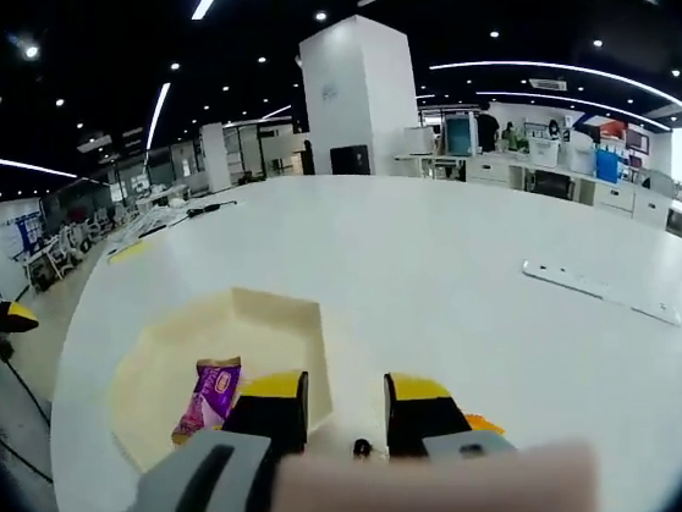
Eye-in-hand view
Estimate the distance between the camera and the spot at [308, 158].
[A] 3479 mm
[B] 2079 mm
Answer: [A]
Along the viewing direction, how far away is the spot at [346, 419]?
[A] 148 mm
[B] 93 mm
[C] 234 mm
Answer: [A]
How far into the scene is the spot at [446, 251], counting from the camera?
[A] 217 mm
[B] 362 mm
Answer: [B]
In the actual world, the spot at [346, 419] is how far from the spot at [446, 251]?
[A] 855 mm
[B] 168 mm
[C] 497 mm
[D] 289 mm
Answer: [D]
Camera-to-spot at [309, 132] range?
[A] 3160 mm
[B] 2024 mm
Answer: [A]
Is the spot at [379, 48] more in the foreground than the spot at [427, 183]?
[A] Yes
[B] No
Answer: [B]
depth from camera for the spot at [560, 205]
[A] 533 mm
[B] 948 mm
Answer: [A]
